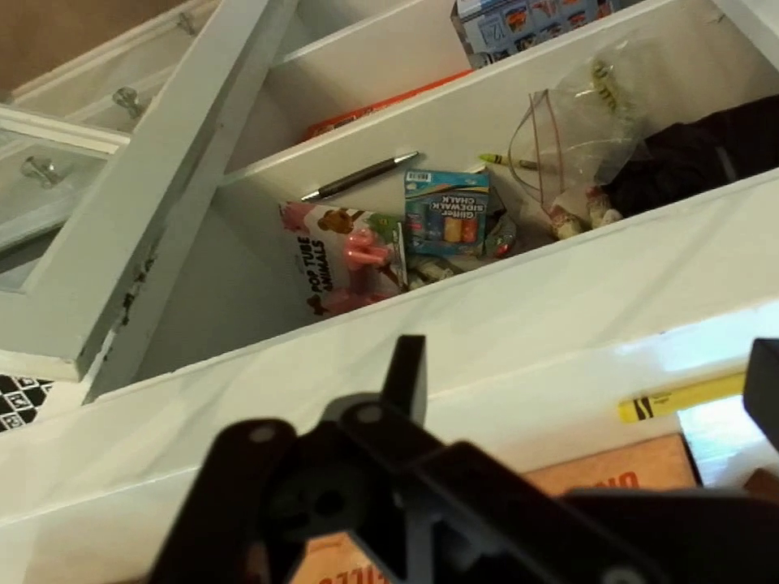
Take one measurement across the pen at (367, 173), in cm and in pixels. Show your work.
Physical size ≈ 13.3 cm
Opposite edges: (305, 200), (417, 152)
Size in pixels = √((417 - 305)² + (200 - 152)²) = 122 px
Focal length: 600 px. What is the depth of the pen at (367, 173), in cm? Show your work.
Distance from the camera = focal length · physical size / size in pixels = 600 · 13.3 / 122 = 65.4 cm
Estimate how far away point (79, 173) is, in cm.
59.6
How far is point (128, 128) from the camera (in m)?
0.755
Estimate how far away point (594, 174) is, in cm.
55.7
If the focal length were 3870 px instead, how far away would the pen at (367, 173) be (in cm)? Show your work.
Distance from the camera = focal length · physical size / size in pixels = 3870 · 13.3 / 122 = 421.9 cm
